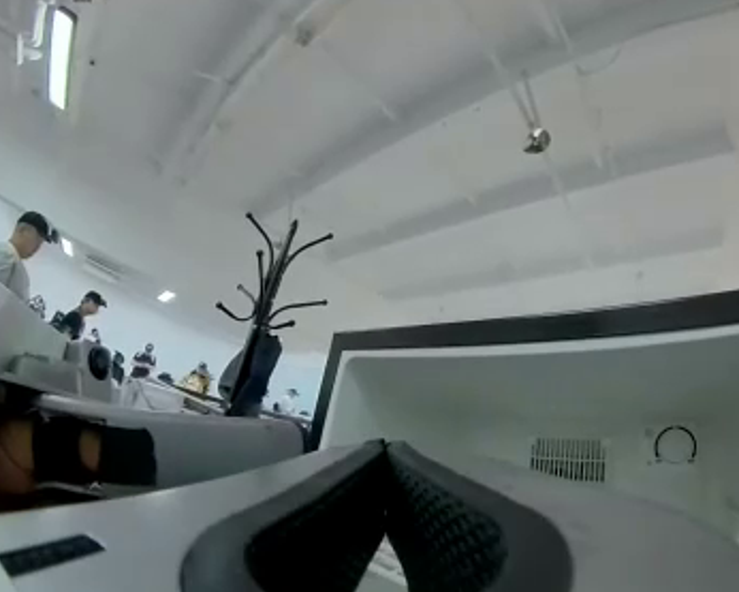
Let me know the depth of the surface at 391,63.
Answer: About 2671 mm
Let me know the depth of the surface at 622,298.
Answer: About 4495 mm
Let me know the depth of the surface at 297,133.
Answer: About 3631 mm
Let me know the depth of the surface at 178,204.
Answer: About 4803 mm
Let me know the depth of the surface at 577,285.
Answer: About 4753 mm
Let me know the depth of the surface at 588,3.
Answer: About 1709 mm
